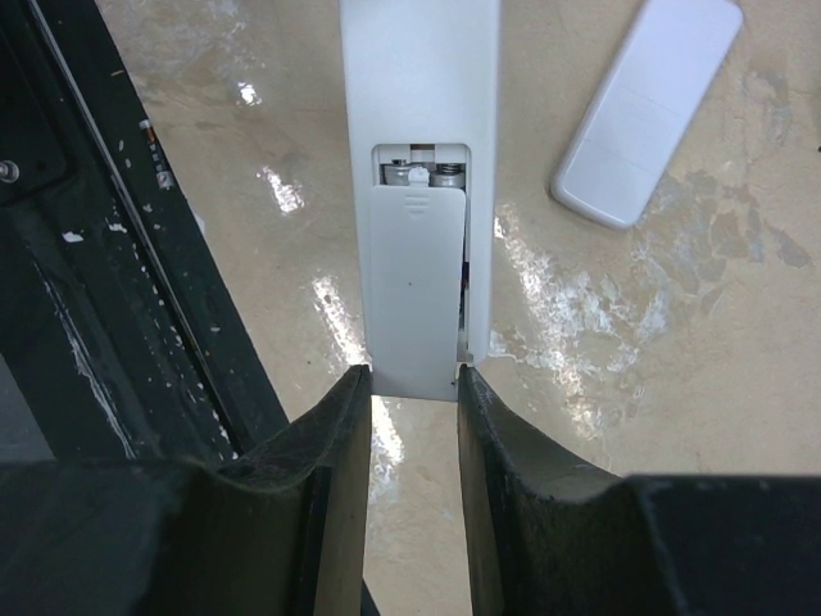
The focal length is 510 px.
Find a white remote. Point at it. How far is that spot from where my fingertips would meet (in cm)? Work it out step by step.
Where the fingertips would meet: at (415, 376), depth ≈ 14.9 cm
White remote: at (645, 103), depth ≈ 27.6 cm
Ahead = object depth - fingertip depth = 27.6 - 14.9 = 12.7 cm
Right of the fingertips ≈ 12.6 cm
Down from the fingertips ≈ -13.5 cm
Total distance = sqrt(ahead^2 + right^2 + down^2) = sqrt(12.7^2 + 12.6^2 + (-13.5)^2) = 22.4 cm
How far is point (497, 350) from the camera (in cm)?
31.6
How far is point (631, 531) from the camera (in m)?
0.034
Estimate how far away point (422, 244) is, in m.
0.132
